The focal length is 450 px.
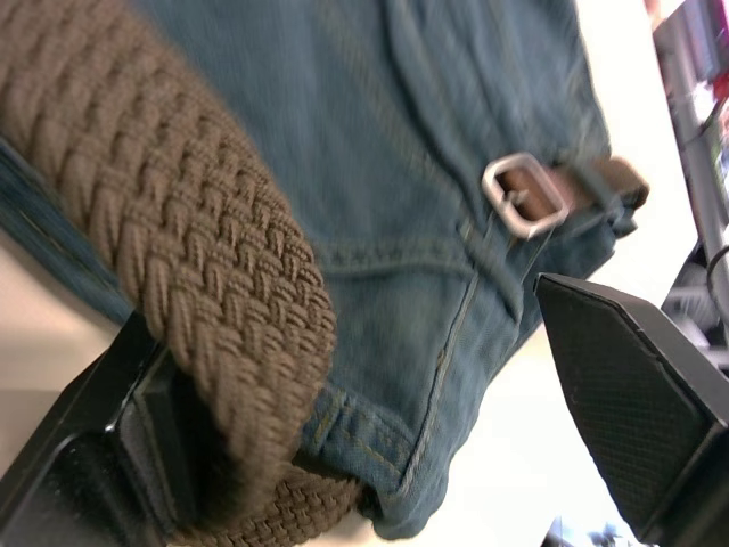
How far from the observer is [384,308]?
0.16 m

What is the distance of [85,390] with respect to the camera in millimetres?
57

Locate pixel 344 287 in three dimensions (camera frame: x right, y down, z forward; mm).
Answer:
(-6, 5, 159)

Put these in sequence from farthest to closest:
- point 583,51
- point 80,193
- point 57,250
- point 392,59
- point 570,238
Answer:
point 583,51
point 570,238
point 392,59
point 57,250
point 80,193

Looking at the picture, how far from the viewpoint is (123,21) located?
6.0 centimetres

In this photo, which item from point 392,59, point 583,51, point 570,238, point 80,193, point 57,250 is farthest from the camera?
point 583,51

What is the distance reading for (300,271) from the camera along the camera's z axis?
0.222 feet

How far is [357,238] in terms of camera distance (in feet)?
0.55

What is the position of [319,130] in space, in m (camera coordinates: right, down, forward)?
(-0.016, -0.052, 0.164)

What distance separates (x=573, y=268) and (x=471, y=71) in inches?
5.20

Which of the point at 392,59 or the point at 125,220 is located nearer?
the point at 125,220

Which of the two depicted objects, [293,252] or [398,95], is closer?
[293,252]

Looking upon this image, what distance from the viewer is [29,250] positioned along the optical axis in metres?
0.10

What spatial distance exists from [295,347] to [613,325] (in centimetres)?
5.1

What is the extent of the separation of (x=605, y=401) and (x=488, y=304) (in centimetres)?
11.7

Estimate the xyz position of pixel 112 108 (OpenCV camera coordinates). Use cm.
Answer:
(-3.1, -2.0, 5.5)

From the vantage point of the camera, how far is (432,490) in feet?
0.50

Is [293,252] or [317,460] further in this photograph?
[317,460]

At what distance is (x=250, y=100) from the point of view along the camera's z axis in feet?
0.46

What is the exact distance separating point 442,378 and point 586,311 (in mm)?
87

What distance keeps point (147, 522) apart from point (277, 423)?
0.02 m

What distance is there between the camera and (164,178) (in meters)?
0.06

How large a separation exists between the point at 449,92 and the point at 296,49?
91mm
